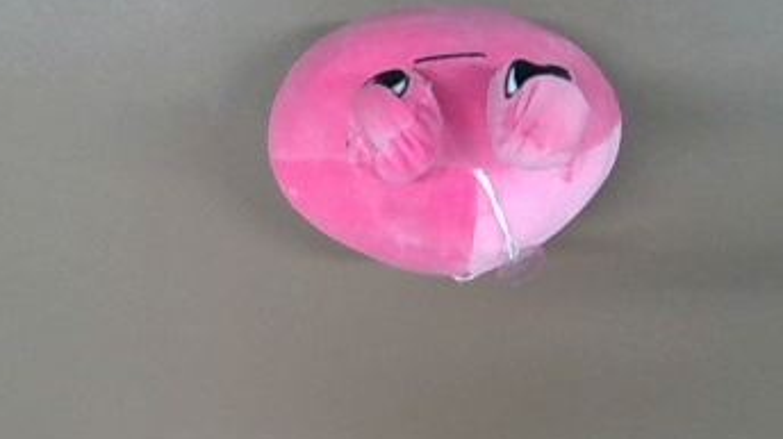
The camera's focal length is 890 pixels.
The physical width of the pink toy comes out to 18.0 cm.
